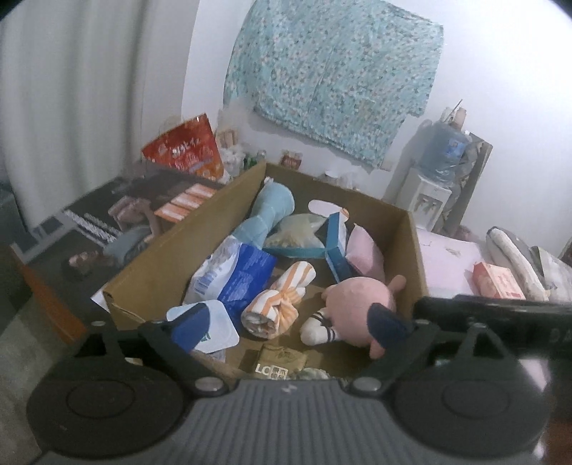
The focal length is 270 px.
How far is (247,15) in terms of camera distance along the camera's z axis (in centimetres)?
138.1

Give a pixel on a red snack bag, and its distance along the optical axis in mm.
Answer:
(186,150), 1309 mm

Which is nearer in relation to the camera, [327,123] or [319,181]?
[319,181]

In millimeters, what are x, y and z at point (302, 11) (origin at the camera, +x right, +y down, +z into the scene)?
(66, -1560, 1329)

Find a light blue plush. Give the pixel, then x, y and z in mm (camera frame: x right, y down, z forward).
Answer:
(268, 211), at (-39, -50, 425)

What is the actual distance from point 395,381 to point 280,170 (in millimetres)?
462

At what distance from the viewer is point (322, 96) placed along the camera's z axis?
160.9cm

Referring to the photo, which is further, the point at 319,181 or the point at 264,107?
the point at 264,107

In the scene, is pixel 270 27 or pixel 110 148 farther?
pixel 270 27

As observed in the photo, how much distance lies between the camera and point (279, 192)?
45.8 cm

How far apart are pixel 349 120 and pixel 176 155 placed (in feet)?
3.659

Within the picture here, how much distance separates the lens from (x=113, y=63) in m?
0.924

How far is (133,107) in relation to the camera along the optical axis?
1219mm

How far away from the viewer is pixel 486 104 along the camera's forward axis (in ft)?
4.409

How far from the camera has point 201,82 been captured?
4.350ft

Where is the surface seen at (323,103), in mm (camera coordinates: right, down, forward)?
(201, -926, 1630)

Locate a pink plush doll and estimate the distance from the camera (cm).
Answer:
[358, 300], 30.9 cm

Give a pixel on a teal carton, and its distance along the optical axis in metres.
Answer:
(336, 243), 0.400 metres

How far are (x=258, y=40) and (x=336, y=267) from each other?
1.805 m

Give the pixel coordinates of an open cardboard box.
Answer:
(172, 250)

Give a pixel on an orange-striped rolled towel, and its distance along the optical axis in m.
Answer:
(279, 300), 0.316 m

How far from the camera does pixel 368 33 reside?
1.333 m

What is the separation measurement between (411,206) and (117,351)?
184.1 cm
